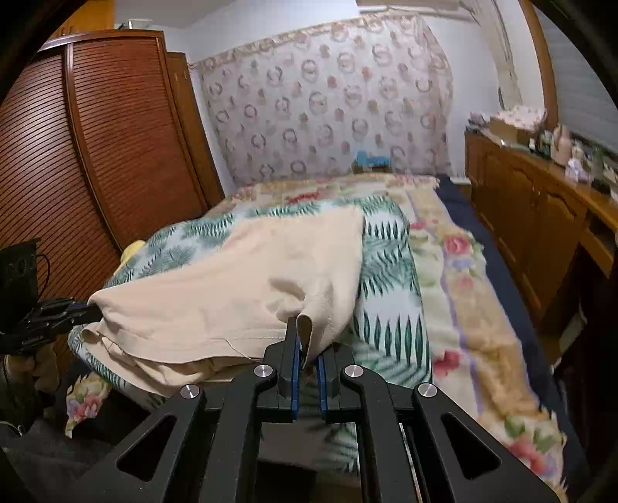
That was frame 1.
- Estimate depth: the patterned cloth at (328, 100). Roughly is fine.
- I'd say 6 ft.
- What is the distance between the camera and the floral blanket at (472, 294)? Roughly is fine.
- I'd estimate 2 ft.
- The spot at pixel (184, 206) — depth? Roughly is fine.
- Close to 4 ft.
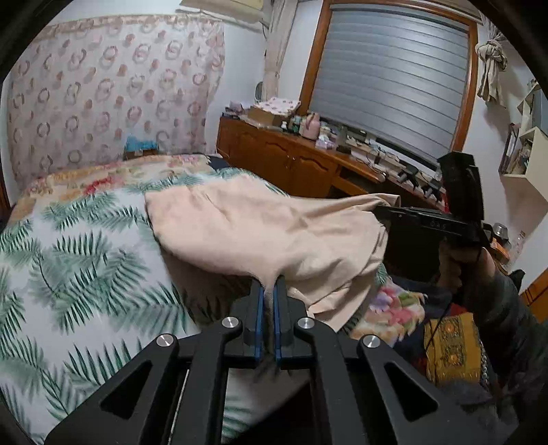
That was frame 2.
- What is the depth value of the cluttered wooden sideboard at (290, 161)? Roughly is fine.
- Around 5 ft.
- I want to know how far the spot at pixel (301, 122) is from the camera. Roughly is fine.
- Looks like 6 ft.
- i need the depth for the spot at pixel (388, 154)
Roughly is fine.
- I'd estimate 5 ft.
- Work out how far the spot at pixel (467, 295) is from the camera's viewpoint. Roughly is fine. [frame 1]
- Estimated at 2 ft.
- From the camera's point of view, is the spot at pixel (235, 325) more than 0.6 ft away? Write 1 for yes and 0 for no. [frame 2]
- 0
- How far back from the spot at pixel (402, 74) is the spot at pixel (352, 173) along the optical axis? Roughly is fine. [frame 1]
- Something like 2 ft.
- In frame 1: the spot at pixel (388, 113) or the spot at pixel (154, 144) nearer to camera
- The spot at pixel (154, 144) is the nearer one.
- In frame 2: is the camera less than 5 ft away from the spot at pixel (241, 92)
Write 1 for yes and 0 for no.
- 0
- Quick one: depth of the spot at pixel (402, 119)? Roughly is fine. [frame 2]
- It's 4 ft away.
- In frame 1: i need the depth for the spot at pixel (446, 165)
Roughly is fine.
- It's about 6 ft away.
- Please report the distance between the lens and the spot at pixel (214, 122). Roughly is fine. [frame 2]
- About 7 ft from the camera.
